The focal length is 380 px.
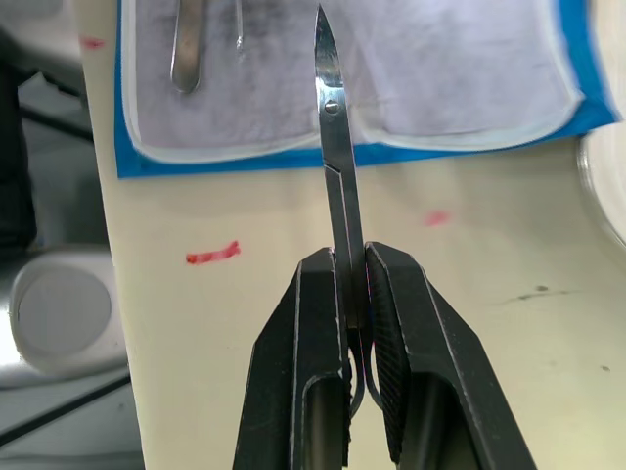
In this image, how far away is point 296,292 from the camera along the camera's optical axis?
7.4 cm

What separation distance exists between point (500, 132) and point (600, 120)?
0.129ft

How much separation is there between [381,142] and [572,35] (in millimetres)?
94

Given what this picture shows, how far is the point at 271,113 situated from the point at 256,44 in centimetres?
2.8

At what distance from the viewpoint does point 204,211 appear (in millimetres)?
147

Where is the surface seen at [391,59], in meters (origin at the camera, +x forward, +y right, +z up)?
(0.150, 0.031, 0.068)

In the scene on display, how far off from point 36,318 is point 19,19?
0.692ft

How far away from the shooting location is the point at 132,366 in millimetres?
144

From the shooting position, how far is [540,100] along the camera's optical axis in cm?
15.3

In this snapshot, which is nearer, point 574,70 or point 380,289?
point 380,289

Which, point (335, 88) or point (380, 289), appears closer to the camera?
point (380, 289)

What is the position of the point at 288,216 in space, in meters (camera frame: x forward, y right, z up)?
(0.149, -0.010, 0.006)

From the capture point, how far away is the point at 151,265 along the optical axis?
0.146 m

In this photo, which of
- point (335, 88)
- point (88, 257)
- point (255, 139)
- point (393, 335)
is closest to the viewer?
point (393, 335)

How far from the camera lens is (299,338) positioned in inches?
2.52

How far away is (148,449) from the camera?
14.2 centimetres

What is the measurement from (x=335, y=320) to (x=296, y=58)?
11.7 cm

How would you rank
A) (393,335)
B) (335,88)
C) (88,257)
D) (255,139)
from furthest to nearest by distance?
(88,257) → (255,139) → (335,88) → (393,335)

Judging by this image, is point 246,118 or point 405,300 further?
point 246,118

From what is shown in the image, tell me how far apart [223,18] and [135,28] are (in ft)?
0.110

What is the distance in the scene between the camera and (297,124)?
0.146 metres

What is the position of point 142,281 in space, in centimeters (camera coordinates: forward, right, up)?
(14.5, -6.6, -1.9)

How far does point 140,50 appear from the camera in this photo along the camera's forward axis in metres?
0.143
